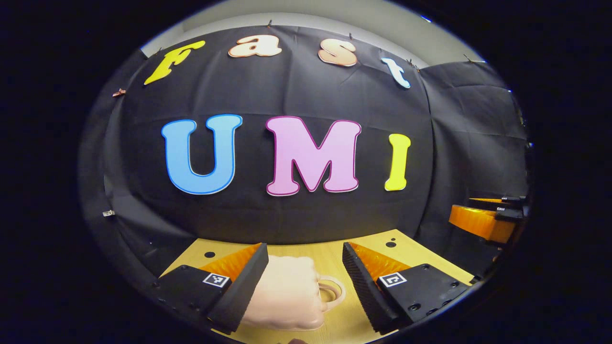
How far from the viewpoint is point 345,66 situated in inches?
21.56

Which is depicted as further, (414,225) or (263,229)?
(414,225)

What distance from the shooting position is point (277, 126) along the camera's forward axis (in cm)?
50.3

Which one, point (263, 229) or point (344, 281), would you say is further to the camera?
point (263, 229)

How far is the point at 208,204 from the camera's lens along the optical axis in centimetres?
49.9

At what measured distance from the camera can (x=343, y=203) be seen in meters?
0.633

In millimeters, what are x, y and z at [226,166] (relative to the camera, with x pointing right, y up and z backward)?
(-285, 36, -483)

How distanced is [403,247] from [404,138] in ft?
2.028

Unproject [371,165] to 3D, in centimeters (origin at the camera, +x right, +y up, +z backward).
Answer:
(27.1, 5.0, -64.0)

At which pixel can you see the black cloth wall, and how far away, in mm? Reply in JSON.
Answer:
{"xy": [296, 95], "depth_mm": 515}

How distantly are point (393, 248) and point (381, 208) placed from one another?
0.241 metres

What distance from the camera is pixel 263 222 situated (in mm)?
571

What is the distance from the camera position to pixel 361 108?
1.943ft

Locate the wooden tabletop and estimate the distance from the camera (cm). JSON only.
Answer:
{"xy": [334, 260], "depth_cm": 52.7}

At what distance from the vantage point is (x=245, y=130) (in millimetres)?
485

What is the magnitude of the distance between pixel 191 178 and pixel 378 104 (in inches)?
34.57

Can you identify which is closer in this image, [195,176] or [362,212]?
[195,176]

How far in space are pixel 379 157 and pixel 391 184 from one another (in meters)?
0.173

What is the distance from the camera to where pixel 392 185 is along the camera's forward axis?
69.7 cm
